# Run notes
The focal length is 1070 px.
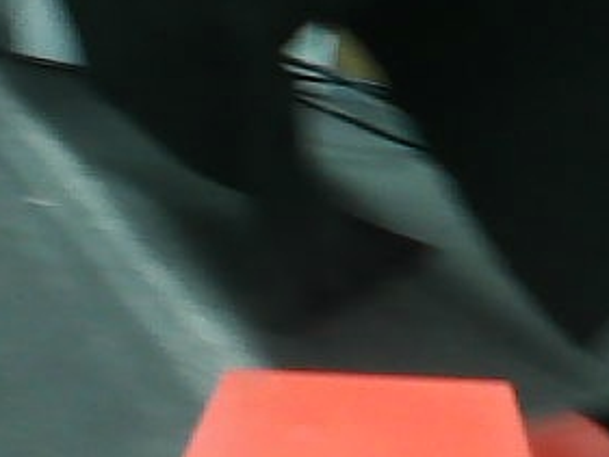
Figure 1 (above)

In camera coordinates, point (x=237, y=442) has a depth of 9.9 cm.
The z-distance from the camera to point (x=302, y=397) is 10.9 cm.
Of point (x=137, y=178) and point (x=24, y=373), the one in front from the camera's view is point (x=24, y=373).
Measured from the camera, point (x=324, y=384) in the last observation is 11.3 cm away.
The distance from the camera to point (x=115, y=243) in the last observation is 66.8 cm.
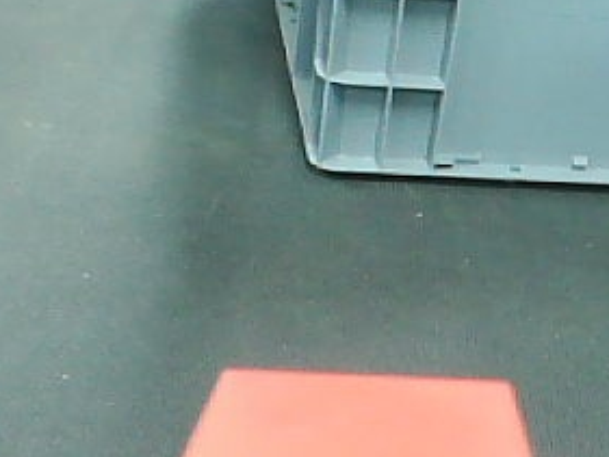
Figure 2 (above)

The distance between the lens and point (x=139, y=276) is 60.8 cm.
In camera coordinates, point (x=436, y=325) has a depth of 58.7 cm.
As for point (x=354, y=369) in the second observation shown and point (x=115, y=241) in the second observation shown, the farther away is point (x=115, y=241) in the second observation shown.
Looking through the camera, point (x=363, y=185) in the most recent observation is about 73.7 cm away.
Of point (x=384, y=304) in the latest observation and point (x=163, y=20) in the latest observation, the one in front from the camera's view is point (x=384, y=304) in the latest observation.
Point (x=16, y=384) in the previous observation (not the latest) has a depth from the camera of 53.2 cm.
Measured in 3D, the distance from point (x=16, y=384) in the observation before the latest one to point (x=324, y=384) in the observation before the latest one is 44.7 cm.
